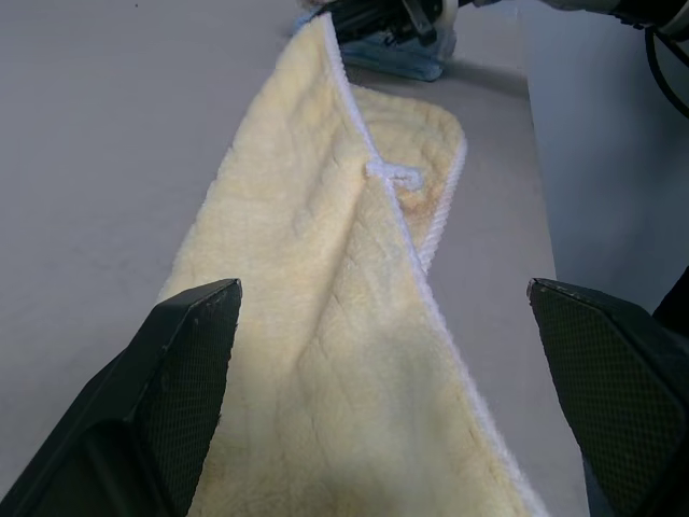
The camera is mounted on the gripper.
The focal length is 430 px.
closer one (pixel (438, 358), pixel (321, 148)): pixel (438, 358)
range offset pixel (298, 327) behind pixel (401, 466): 0.03 m
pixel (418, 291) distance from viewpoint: 0.19 m
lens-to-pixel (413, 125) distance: 0.33 m
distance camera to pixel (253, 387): 0.15 m
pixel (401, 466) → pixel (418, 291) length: 0.08 m
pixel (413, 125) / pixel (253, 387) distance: 0.25 m
